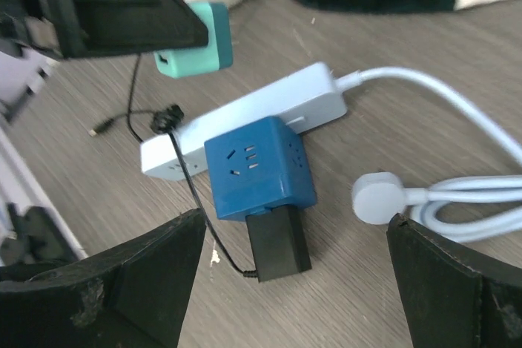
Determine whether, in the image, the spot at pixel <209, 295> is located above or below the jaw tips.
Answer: In the image, the spot at pixel <209, 295> is below the jaw tips.
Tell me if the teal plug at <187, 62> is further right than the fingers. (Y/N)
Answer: N.
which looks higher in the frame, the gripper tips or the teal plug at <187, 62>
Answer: In the frame, the teal plug at <187, 62> appears higher than the gripper tips.
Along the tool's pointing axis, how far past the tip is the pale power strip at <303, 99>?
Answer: I'd say 10.4 cm.
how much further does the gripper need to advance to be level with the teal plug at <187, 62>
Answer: 9.9 cm in the pointing direction.
